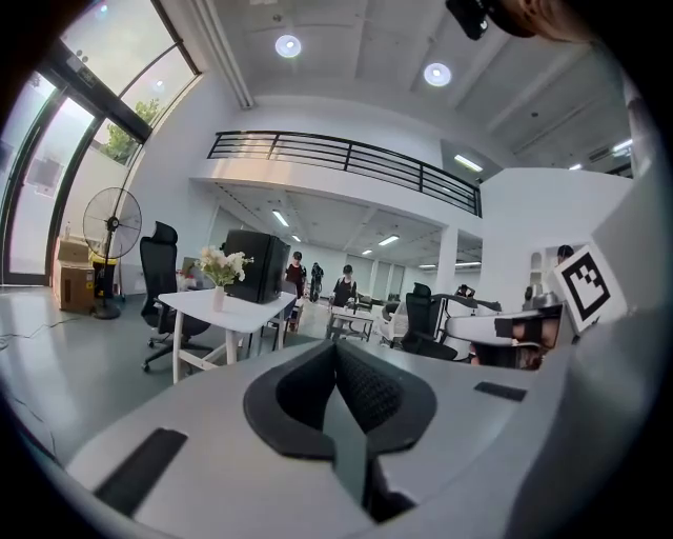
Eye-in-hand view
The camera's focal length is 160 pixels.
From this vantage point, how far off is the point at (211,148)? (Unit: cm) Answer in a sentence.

From the lens, the point at (211,148) is about 257cm away.

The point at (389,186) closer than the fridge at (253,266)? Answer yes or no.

no

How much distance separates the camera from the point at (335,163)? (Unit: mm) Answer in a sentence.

The estimated depth of the point at (335,163) from the camera is 2700mm.

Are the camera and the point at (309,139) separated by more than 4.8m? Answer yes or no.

no

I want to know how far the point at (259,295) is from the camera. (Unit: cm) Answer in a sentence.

The point at (259,295) sits 101cm from the camera.

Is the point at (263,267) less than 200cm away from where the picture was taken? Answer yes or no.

yes

